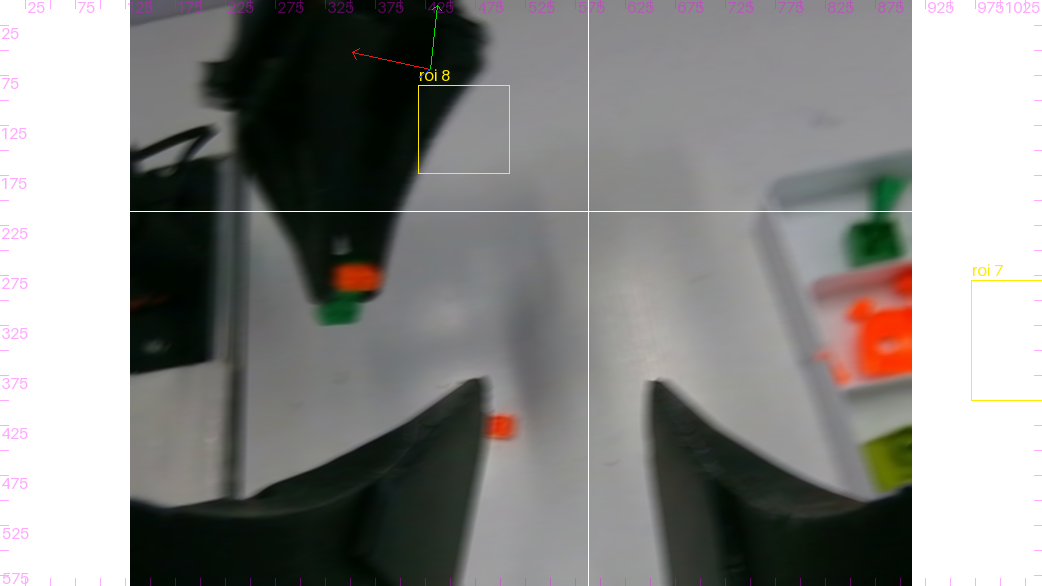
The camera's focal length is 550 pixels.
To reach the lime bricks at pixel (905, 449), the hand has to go right.
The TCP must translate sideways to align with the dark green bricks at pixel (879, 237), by 22.6 centimetres to the right.
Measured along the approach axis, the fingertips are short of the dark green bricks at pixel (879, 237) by 23.3 centimetres.
